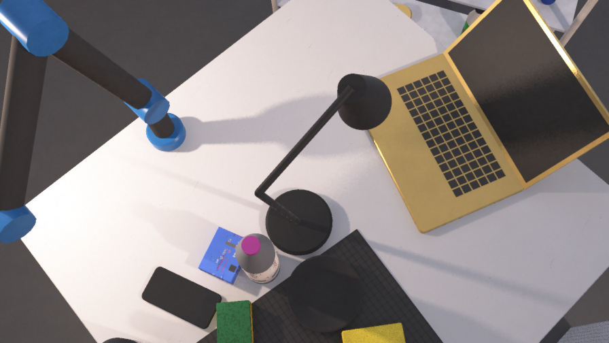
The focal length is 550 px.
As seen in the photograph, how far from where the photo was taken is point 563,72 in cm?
99.2

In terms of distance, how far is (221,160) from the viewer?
1137 mm

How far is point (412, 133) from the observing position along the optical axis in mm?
1132

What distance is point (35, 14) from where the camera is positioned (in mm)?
679

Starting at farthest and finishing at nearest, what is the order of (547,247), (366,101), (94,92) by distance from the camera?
(94,92) → (547,247) → (366,101)

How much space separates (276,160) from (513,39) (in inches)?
20.55

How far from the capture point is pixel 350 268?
102.9 centimetres

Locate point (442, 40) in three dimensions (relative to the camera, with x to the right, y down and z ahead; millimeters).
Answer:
(453, -429, 1798)

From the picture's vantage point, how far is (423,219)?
3.504ft

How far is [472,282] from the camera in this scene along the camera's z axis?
103.5cm

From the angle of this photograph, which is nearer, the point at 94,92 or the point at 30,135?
the point at 30,135

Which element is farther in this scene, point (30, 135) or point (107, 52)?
point (107, 52)

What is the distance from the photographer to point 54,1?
2232mm

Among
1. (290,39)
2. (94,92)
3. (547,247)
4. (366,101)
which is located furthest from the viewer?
(94,92)

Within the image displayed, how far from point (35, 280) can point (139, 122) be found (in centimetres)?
98.4

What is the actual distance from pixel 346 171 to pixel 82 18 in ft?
5.182

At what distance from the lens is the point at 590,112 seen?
964 mm

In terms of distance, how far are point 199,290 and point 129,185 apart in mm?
267

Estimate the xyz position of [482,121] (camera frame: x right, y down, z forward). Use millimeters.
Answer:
(368, -103, 1135)

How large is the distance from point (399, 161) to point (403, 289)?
10.01 inches

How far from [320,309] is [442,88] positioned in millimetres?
527

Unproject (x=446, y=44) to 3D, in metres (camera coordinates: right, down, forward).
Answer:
(0.465, -0.414, 1.792)
